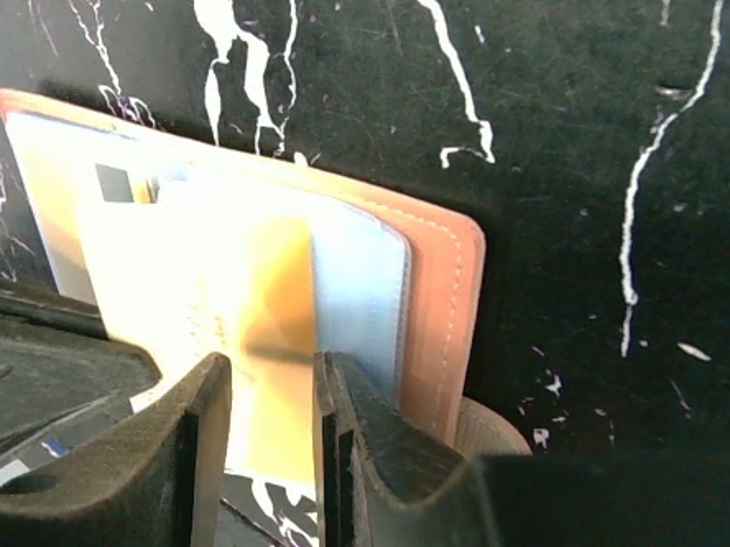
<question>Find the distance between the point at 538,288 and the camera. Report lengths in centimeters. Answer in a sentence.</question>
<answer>The camera sees the point at 538,288 at a depth of 11.4 cm.</answer>
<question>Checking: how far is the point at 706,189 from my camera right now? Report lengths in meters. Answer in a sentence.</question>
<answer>The point at 706,189 has a depth from the camera of 0.092 m.</answer>
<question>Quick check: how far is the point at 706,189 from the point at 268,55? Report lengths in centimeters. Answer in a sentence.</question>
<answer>The real-world distance between the point at 706,189 and the point at 268,55 is approximately 8.1 cm.</answer>
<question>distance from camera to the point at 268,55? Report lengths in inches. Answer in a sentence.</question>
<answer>The point at 268,55 sits 5.0 in from the camera.</answer>
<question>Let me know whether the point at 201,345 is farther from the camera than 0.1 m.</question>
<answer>Yes</answer>
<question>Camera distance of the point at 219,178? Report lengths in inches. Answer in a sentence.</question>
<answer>From the viewpoint of this photo, the point at 219,178 is 5.4 in away.</answer>
